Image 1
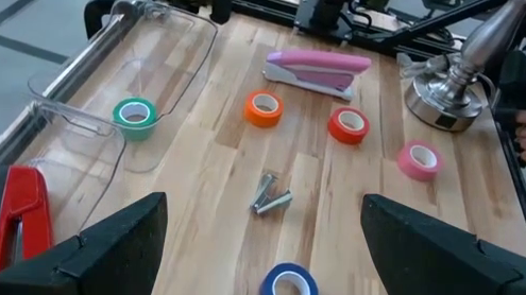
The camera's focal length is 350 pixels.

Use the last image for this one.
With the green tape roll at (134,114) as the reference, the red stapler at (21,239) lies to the left in the picture.
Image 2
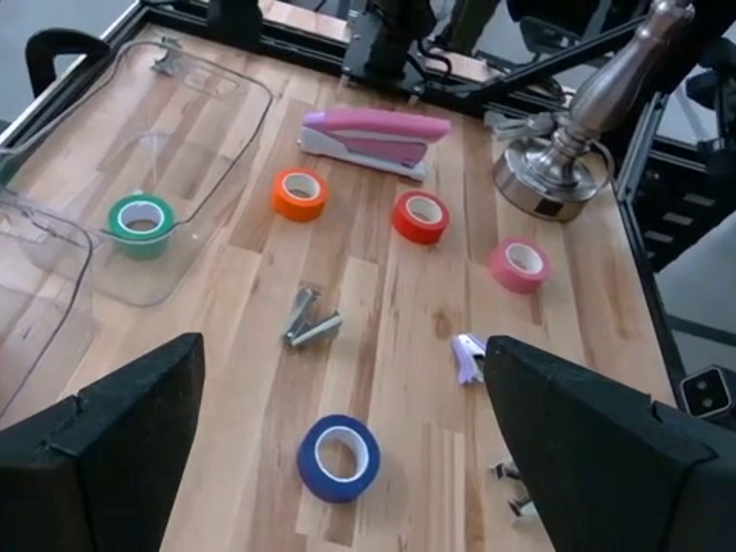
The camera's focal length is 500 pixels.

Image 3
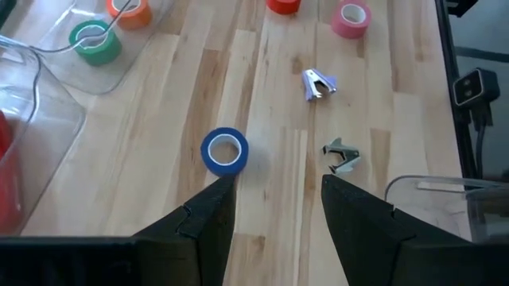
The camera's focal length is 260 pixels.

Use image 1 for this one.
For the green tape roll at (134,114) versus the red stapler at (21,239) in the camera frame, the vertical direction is up.
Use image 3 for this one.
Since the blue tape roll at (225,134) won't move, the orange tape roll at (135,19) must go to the right in the image to meet it.
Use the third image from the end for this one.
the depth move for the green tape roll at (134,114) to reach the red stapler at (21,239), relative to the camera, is closer
